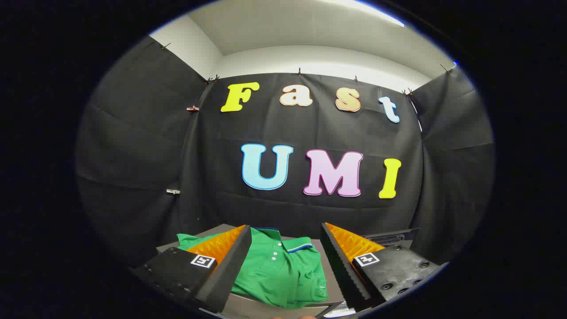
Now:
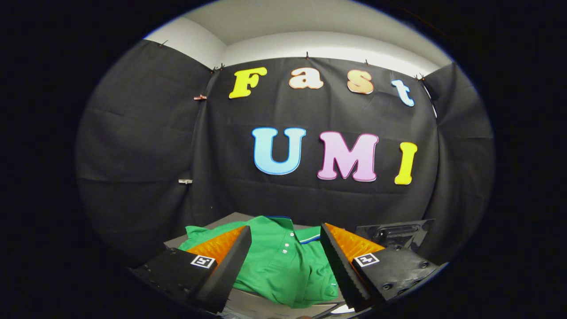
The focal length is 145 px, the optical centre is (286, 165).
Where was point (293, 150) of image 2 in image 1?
[280, 167]
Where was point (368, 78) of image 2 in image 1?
[356, 96]
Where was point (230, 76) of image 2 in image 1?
[223, 88]
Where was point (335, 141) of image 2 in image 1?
[322, 158]
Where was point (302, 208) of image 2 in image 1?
[288, 222]
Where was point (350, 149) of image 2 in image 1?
[335, 167]
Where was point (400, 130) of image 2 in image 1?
[384, 147]
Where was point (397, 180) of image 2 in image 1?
[381, 195]
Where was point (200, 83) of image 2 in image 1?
[194, 94]
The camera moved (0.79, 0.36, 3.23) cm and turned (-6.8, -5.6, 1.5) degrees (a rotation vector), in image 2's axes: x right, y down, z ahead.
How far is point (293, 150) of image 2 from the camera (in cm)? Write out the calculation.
Same point in image 1: (280, 167)
Lens distortion: small
With the camera's turn undone = (280, 167) rotated by (6.8, 5.6, -1.5) degrees = (294, 150)
Disparity in x = 294 - 293 = 1 px, too small to triangulate
Depth by eye ≈ 94.5 cm
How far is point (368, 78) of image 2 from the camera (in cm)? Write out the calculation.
Same point in image 1: (356, 96)
Lens distortion: too large to triangulate
Depth by eye ≈ 81.0 cm
